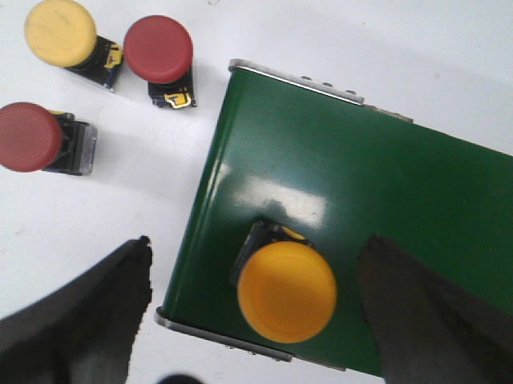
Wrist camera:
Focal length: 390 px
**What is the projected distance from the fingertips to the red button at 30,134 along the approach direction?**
That'd be 11.3 cm.

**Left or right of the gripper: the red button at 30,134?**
Hmm, left.

